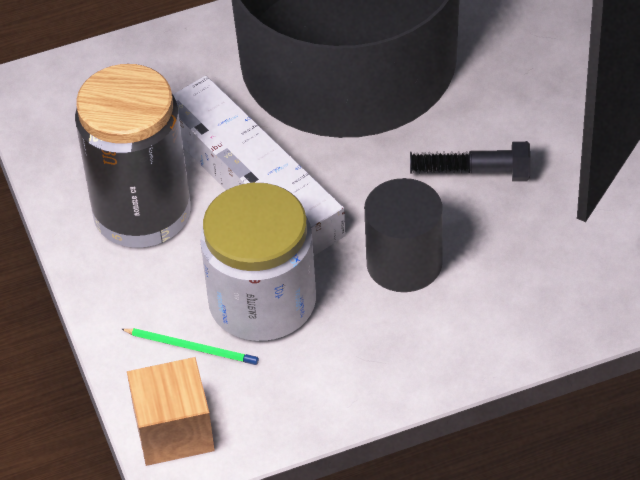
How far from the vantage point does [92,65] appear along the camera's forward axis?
6.716ft

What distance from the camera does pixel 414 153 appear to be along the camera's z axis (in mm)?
1966

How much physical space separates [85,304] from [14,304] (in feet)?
3.130

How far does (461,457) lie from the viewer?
2.644 metres

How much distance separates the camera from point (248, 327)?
71.88 inches

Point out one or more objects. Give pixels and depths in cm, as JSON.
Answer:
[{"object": "jar", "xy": [258, 261], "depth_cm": 176.5}, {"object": "cylinder", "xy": [403, 234], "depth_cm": 181.8}]

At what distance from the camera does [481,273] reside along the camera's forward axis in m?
1.880

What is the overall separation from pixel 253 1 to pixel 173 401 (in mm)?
457

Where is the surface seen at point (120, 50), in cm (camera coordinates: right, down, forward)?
(-18.0, -17.1, 205.8)

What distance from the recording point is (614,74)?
1704 mm

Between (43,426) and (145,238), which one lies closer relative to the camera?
(145,238)

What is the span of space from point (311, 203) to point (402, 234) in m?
0.101

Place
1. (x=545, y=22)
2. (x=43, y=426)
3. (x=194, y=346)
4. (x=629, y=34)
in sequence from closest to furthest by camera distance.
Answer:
(x=629, y=34), (x=194, y=346), (x=545, y=22), (x=43, y=426)

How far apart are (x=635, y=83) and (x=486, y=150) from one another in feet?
0.659

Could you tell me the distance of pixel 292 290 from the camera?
1.803m

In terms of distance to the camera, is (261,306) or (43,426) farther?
(43,426)

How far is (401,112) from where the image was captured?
197.1 cm

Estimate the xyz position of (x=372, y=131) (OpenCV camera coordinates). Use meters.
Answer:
(0.046, -0.094, 1.977)
